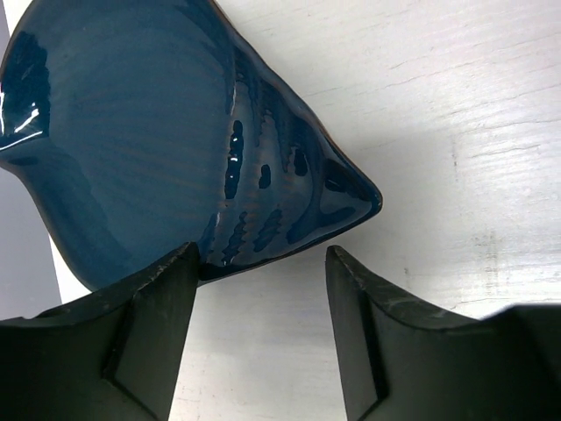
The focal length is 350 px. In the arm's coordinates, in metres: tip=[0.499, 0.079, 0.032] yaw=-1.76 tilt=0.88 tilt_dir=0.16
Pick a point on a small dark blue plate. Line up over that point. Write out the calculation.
Small dark blue plate: at (148, 132)
Where the gripper would land: (261, 252)
Gap right in the picture ≈ -0.063 m
Gap up in the picture ≈ 0.055 m
Picture right, in the arm's axes = (cos(yaw), sin(yaw)) = (cos(-1.76), sin(-1.76)) = (-0.188, -0.982)
Picture up, in the arm's axes = (-sin(yaw), cos(yaw)) = (0.982, -0.188)
Move = gap right * picture right + gap up * picture up = -0.063 * (-0.188, -0.982) + 0.055 * (0.982, -0.188) = (0.066, 0.052) m
Target = tip + move = (0.499, 0.079) + (0.066, 0.052) = (0.565, 0.131) m
Distance to move = sqrt(0.066^2 + 0.052^2) = 0.084 m
Lined up before the move (within 0.02 m)? 0.084 >= 0.02, so no
